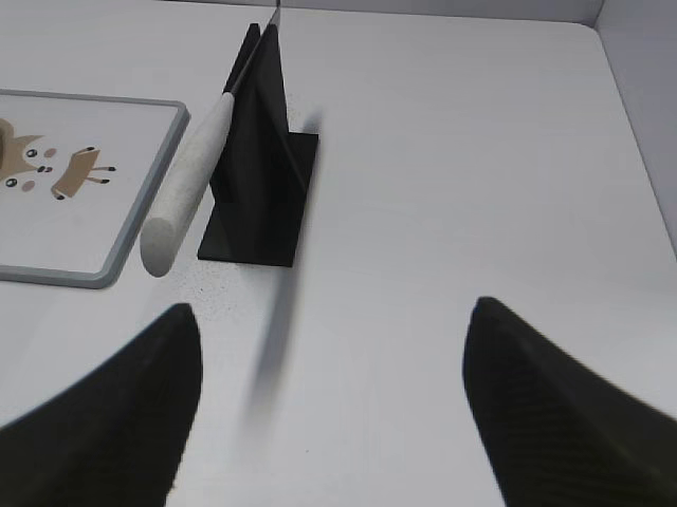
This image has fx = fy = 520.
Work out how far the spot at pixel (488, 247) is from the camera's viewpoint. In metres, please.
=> 0.422 m
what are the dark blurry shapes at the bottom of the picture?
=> the gripper's fingers
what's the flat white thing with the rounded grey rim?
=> it looks like a board or tray with a brown cartoon character on it.
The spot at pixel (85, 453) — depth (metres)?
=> 0.068 m
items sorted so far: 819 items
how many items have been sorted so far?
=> 819 items
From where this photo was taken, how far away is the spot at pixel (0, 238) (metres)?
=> 0.427 m
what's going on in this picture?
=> a white tabletop seen from a gripper, with a black stand holding a long pale rod-like object and part of a grey-rimmed board with cartoon artwork on the left.
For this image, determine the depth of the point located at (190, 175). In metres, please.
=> 0.276 m
